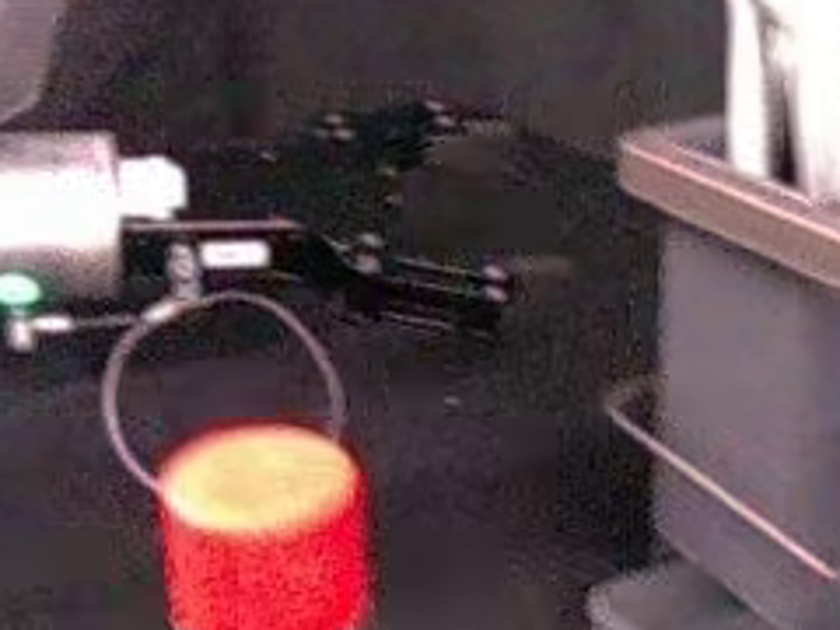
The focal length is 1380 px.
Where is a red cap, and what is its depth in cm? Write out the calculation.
Position in the image: (264, 512)
Endpoints: (166, 544), (365, 544)
Apparent size = 365 - 166 = 199 px
True size ≈ 2.8 cm
Depth = focal length × true size / apparent size = 1380 × 2.8 / 199 = 19.4 cm
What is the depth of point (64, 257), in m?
0.45
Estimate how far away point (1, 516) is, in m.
0.50
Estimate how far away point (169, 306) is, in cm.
44.1
